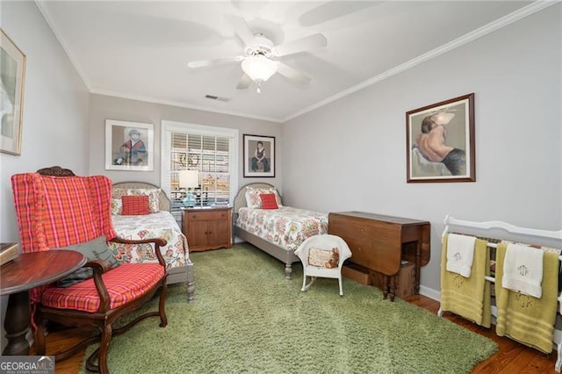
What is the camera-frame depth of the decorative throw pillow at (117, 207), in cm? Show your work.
Edges: (116, 198), (116, 214)
Real span across the line of sight ≈ 24.1 cm
Apparent span = 214 − 198 = 16 px
Focal length ≈ 250 px
Distance = focal length × real span ÷ apparent span = 250 × 24.1 ÷ 16 = 376.6 cm
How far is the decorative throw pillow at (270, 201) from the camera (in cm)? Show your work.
Edges: (260, 201), (277, 201)
Real span across the line of sight ≈ 31.9 cm
Apparent span = 277 − 260 = 17 px
Distance = focal length × real span ÷ apparent span = 250 × 31.9 ÷ 17 = 469.1 cm
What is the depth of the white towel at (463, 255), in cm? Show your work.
Edges: (463, 234), (456, 274)
Real span across the line of sight ≈ 35.3 cm
Apparent span = √((463 − 456)² + (274 − 234)²) = 41 px
Distance = focal length × real span ÷ apparent span = 250 × 35.3 ÷ 41 = 215.2 cm
